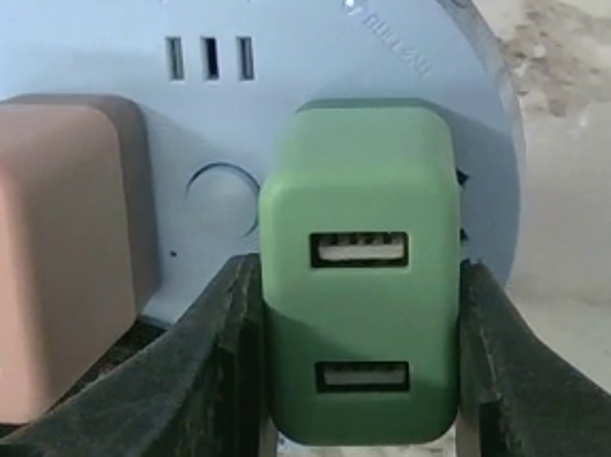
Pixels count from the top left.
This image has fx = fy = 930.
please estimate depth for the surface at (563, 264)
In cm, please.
I'd say 31.6 cm.
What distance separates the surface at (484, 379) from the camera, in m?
Around 0.101 m.
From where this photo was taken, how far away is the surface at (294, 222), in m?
0.124 m or so.
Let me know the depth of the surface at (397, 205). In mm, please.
It's about 121 mm away.
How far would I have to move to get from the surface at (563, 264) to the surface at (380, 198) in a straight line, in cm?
Around 21.2 cm.
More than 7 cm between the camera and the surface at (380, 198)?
Yes
